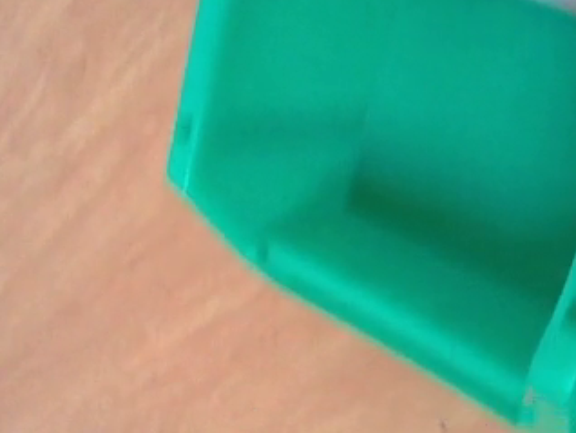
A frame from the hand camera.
Guess how far the green tray at (359, 129) is from the lens. Give it in inches.
9.6 inches

what is distance of the point at (64, 296) to the camera
Give it in inches.
14.9 inches

Is the separation between the point at (196, 171) and the camera under 13 inches?
yes

Quick one: depth of the point at (379, 403) in inches?
10.2 inches

is the point at (129, 154) further away than 30 inches from cam
no

how far is it the point at (424, 57) to the green tray at (359, 129)
Give it in inches.
1.3 inches

